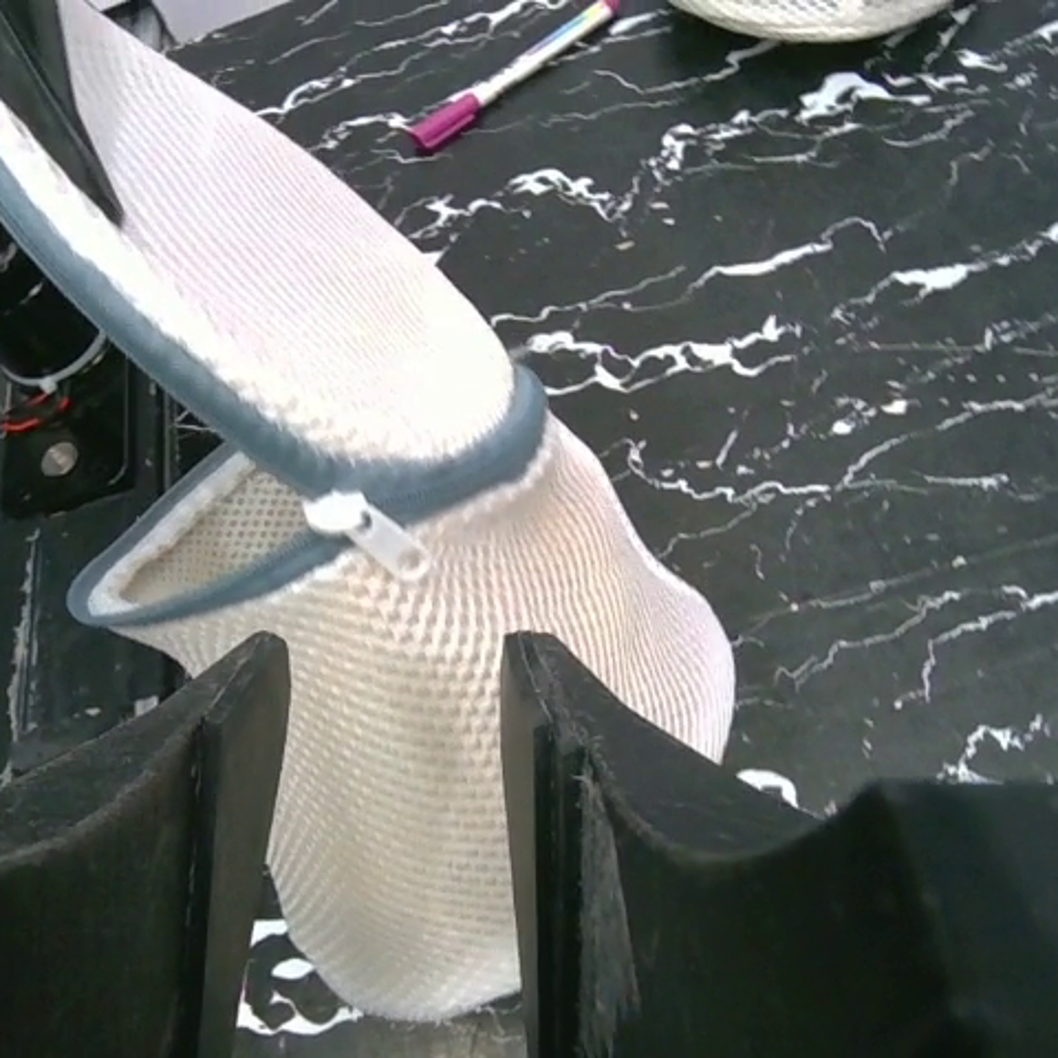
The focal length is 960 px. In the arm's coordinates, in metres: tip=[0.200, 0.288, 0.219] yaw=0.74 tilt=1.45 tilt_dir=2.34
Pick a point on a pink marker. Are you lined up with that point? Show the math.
Pink marker: pixel (459, 111)
Going straight down, the gripper lands at: (461, 754)
Error right in the picture ~ -0.017 m
Error up in the picture ~ 0.406 m
Picture right, in the arm's axes = (cos(yaw), sin(yaw)) = (cos(0.74), sin(0.74)) = (0.738, 0.674)
Picture up, in the arm's axes = (-sin(yaw), cos(yaw)) = (-0.674, 0.738)
Move = error right * picture right + error up * picture up = -0.017 * (0.738, 0.674) + 0.406 * (-0.674, 0.738) = (-0.286, 0.288) m
New position = tip + move = (0.200, 0.288) + (-0.286, 0.288) = (-0.086, 0.576) m
Length of the move = sqrt((-0.286)**2 + 0.288**2) = 0.406 m
Lined up (within 0.02 m)? 0.406 >= 0.02, so no
